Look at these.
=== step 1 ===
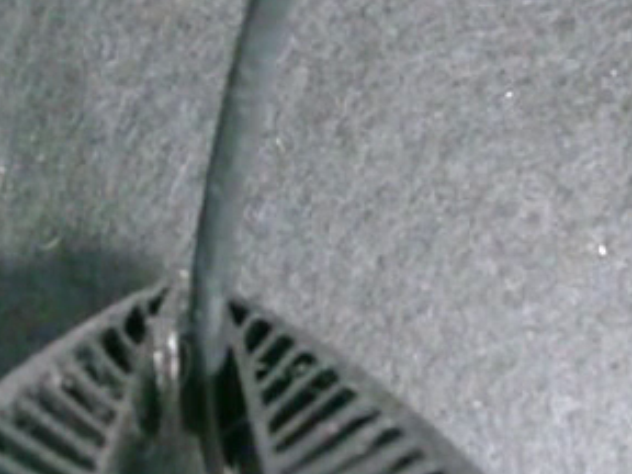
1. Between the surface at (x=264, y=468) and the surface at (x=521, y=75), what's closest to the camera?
surface at (x=264, y=468)
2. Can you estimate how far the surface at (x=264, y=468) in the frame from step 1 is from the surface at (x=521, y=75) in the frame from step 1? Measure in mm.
78
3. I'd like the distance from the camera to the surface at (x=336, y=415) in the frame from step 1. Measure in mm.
103
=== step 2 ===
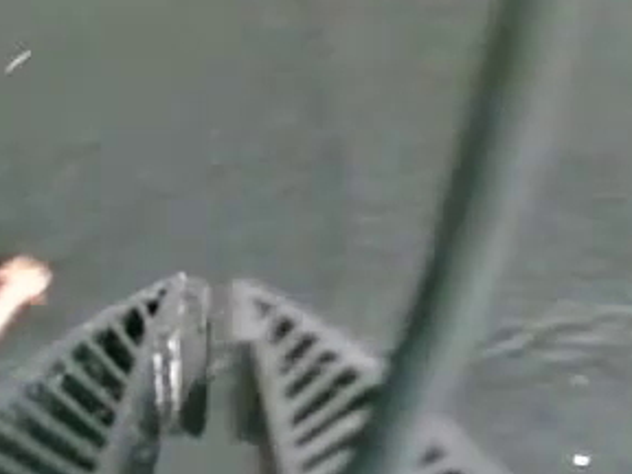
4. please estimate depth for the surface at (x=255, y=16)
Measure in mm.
385
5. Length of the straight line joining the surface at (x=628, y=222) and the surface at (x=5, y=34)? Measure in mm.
238
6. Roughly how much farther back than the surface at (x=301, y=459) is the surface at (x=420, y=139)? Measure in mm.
265
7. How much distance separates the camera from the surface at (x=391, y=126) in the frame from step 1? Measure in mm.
148
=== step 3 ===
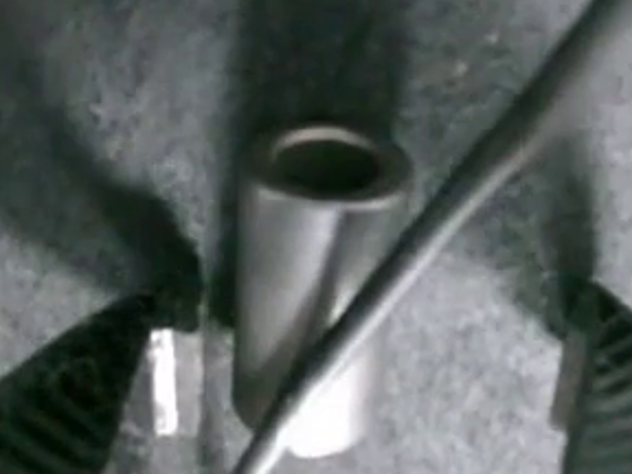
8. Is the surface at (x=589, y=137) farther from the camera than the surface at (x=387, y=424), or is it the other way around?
surface at (x=387, y=424)
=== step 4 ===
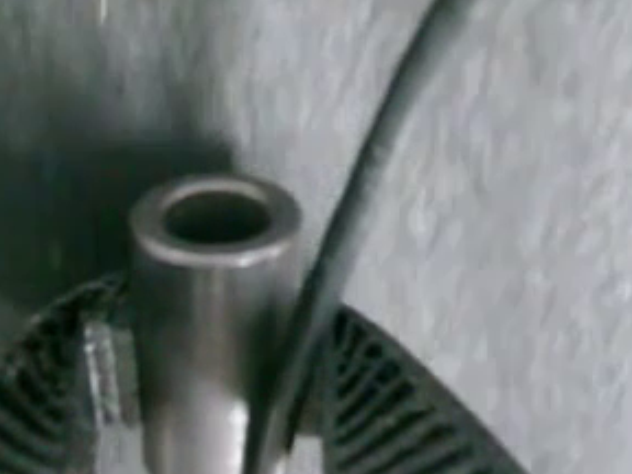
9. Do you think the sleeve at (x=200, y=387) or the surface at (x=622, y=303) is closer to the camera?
sleeve at (x=200, y=387)
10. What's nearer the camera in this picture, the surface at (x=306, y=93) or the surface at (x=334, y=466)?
surface at (x=334, y=466)
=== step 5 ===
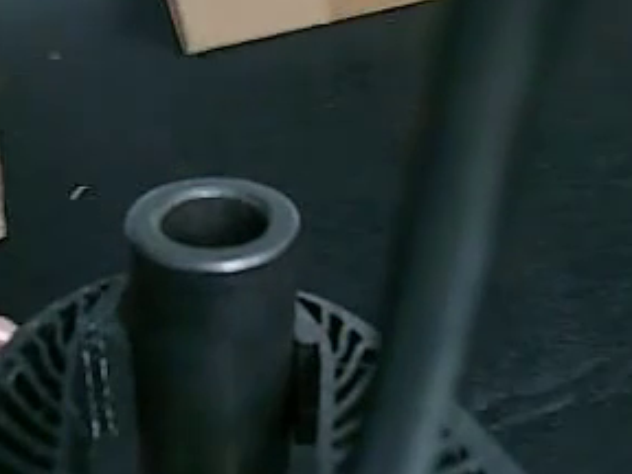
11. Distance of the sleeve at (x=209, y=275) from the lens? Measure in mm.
101
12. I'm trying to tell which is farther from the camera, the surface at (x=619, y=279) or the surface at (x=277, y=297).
surface at (x=619, y=279)
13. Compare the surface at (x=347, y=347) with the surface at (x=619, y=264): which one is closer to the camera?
surface at (x=347, y=347)
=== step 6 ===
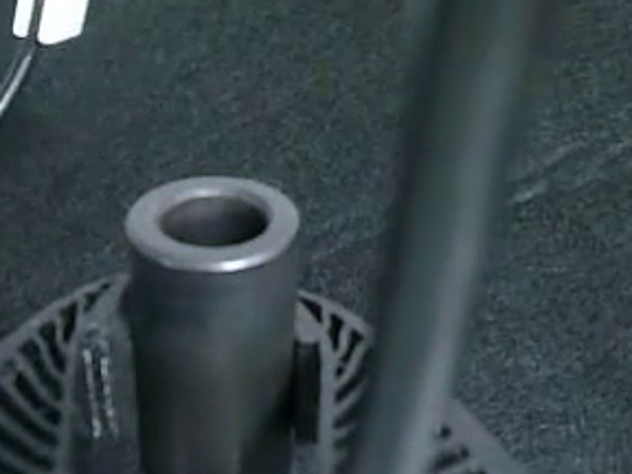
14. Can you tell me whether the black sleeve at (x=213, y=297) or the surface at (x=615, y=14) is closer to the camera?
black sleeve at (x=213, y=297)
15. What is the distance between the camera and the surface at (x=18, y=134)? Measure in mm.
279
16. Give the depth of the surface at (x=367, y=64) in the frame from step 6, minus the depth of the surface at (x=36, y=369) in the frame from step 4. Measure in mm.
166
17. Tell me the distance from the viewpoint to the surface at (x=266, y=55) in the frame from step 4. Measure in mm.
122
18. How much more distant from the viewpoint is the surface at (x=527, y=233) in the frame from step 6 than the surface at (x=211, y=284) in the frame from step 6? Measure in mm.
133
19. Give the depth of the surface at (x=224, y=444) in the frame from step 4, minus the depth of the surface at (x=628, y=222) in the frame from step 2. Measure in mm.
-238
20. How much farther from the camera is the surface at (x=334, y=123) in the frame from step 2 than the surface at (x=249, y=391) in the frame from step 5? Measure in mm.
252
